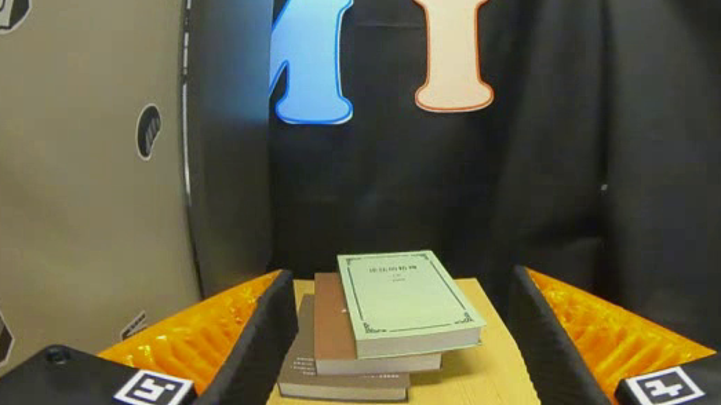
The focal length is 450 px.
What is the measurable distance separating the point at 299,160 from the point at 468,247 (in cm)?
12.8

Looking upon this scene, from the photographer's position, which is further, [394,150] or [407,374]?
[394,150]

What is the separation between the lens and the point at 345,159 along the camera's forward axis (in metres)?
0.268

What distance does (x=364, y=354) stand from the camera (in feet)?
0.601

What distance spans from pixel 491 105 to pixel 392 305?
150 millimetres

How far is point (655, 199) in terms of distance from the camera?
0.776 ft

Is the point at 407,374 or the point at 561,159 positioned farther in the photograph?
the point at 561,159

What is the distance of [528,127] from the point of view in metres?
0.260

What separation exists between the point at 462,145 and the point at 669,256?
0.165m

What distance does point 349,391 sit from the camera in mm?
188

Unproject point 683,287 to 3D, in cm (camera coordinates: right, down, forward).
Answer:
(20.6, 8.0, 23.4)

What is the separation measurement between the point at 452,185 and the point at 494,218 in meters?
0.040

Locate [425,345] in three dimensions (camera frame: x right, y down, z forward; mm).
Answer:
(26, 71, 181)

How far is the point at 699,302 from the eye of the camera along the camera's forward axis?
0.228 metres

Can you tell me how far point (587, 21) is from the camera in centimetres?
23.0

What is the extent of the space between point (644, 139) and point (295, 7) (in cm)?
23.7

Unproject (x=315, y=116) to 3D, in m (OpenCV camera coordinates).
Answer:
(-0.028, -0.058, 0.258)

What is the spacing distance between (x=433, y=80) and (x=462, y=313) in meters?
0.155

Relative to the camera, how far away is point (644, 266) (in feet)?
0.828

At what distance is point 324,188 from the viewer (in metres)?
0.274
